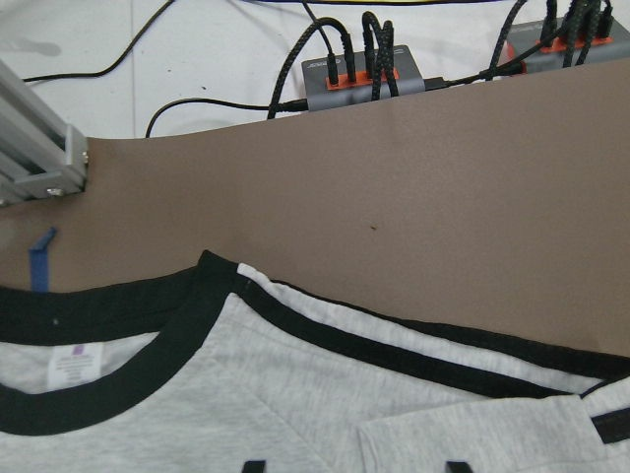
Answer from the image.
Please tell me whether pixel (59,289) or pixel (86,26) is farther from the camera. pixel (86,26)
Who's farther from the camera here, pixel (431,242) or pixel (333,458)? pixel (431,242)
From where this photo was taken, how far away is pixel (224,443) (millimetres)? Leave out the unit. 214
